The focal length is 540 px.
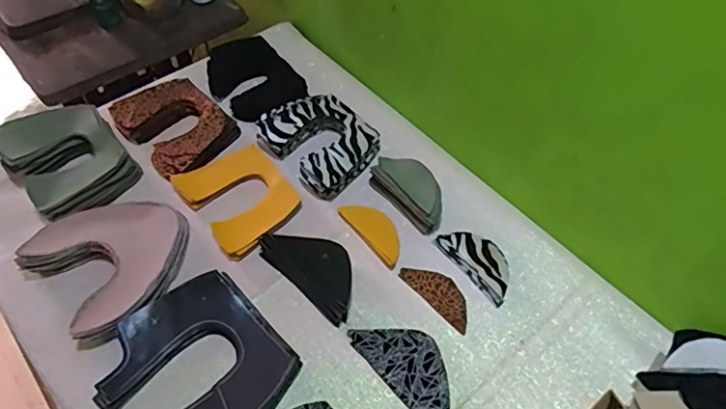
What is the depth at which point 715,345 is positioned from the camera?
58.5 cm

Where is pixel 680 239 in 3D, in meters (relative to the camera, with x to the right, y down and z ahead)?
(0.337, 0.037, 0.571)

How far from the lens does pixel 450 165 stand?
83.2 cm

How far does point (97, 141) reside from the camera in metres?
0.766

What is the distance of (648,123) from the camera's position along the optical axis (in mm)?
548

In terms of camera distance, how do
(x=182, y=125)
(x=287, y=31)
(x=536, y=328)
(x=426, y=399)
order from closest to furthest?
(x=426, y=399) → (x=536, y=328) → (x=182, y=125) → (x=287, y=31)

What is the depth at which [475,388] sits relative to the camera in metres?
0.613

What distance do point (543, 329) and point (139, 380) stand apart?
47.5 centimetres

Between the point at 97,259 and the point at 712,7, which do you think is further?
the point at 97,259

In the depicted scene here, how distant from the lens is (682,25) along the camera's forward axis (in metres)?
0.470

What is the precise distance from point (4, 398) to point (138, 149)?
93.9 cm

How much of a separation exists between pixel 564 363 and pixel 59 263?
2.054ft

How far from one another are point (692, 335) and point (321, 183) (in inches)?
18.90

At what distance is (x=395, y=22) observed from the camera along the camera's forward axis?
775 mm

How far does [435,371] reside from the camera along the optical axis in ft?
1.988

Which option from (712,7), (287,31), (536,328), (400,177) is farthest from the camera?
(287,31)

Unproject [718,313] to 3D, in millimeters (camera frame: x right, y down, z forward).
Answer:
(385, 118, 582)

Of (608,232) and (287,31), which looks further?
(287,31)

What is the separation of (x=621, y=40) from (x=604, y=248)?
0.275 metres

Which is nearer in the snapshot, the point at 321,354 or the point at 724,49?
the point at 724,49

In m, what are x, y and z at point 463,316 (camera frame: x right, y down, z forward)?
(0.124, 0.138, 0.660)

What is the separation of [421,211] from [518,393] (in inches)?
9.74

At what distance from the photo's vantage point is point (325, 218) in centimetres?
73.8
